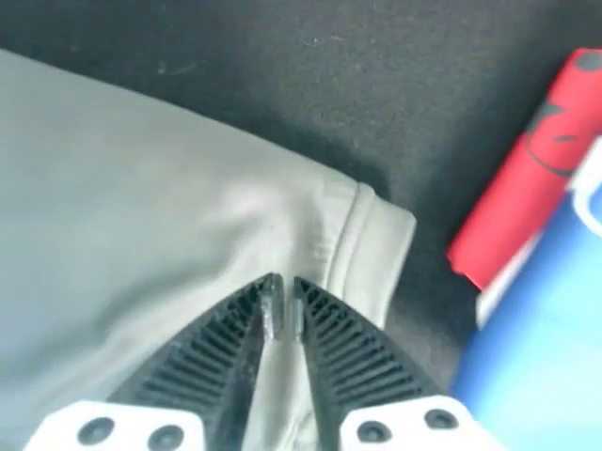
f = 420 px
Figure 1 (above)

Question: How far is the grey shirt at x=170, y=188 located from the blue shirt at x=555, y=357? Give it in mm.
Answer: approx. 140 millimetres

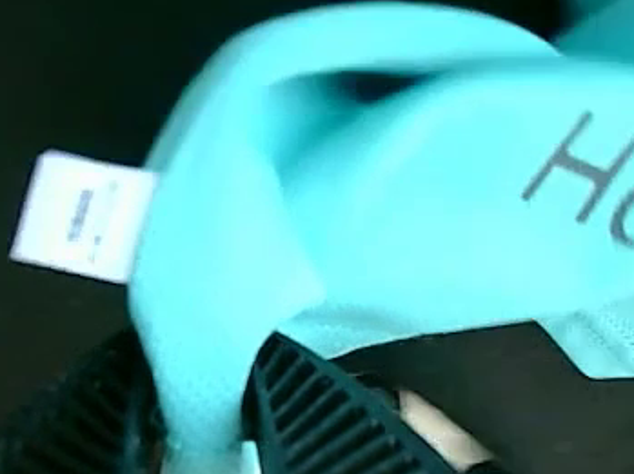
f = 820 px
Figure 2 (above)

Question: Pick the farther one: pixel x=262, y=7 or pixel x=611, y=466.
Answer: pixel x=611, y=466

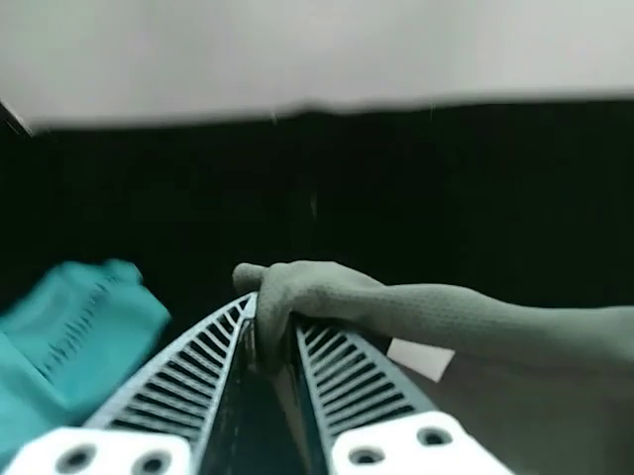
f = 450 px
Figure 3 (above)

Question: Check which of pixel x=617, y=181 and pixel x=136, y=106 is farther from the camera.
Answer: pixel x=136, y=106

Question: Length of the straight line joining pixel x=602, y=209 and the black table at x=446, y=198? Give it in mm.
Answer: approx. 141 millimetres

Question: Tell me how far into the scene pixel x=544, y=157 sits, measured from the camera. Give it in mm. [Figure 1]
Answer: approx. 163 millimetres

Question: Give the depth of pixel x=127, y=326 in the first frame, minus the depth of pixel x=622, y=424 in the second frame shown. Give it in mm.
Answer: -84 millimetres

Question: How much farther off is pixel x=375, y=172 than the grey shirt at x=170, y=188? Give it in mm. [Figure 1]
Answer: approx. 30 millimetres

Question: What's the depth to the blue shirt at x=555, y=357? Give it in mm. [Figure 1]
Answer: approx. 136 millimetres

